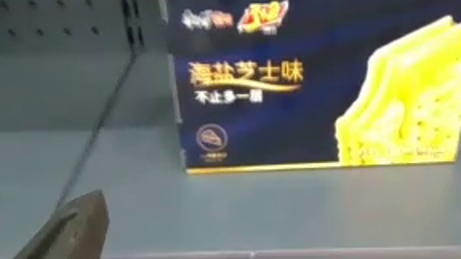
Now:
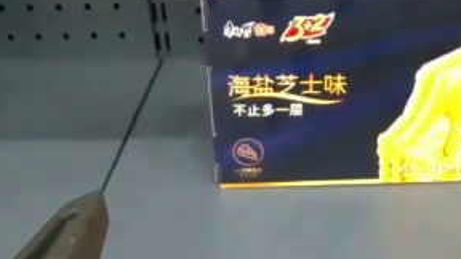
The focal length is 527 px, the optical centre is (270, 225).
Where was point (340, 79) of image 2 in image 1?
[296, 64]
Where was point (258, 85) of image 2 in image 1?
[218, 72]
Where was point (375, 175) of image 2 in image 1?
[335, 158]
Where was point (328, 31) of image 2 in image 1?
[283, 18]
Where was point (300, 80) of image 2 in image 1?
[258, 67]
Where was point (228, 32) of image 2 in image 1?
[186, 21]
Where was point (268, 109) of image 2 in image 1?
[229, 95]
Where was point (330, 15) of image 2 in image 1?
[284, 2]
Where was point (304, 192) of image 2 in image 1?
[268, 176]
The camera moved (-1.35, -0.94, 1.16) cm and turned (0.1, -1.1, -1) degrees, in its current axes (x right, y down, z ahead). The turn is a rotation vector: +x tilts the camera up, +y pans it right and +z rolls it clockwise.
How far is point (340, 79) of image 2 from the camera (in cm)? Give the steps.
Same point in image 1: (296, 64)
Lens distortion: small
Without the rotation = (296, 64) rotated by (-0.1, 1.1, 1) degrees = (309, 65)
Parallax in x = 309 - 340 = -31 px
Pixels from centre = 309 - 270 = 39 px
Depth = (focal length * move right - pixels from centre * move ahead) / parallax = (527 * (-1.35) - 39 * 1.16) / (-31) = (-711.45 - 45.24) / (-31) = -756.69 / (-31) = 24.4 cm
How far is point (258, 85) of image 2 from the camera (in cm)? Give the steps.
Same point in image 1: (218, 72)
Lens distortion: small
Without the rotation = (218, 72) rotated by (-0.1, 1.1, 1) degrees = (231, 72)
Parallax in x = 231 - 258 = -27 px
Pixels from centre = 231 - 270 = -39 px
Depth = (focal length * move right - pixels from centre * move ahead) / parallax = (527 * (-1.35) - (-39) * 1.16) / (-27) = (-711.45 - (-45.24)) / (-27) = -666.21 / (-27) = 24.7 cm
